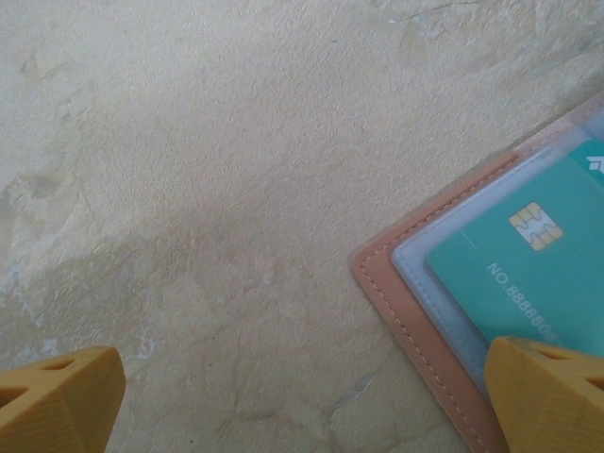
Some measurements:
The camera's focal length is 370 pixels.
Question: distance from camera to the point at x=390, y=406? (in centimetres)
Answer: around 10.3 centimetres

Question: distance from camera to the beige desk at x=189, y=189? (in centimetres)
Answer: around 12.9 centimetres

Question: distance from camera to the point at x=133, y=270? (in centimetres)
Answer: around 12.7 centimetres

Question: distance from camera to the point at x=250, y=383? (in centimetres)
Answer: around 11.2 centimetres

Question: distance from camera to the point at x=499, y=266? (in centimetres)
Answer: around 9.5 centimetres

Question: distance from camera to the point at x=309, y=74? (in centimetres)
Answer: around 12.8 centimetres

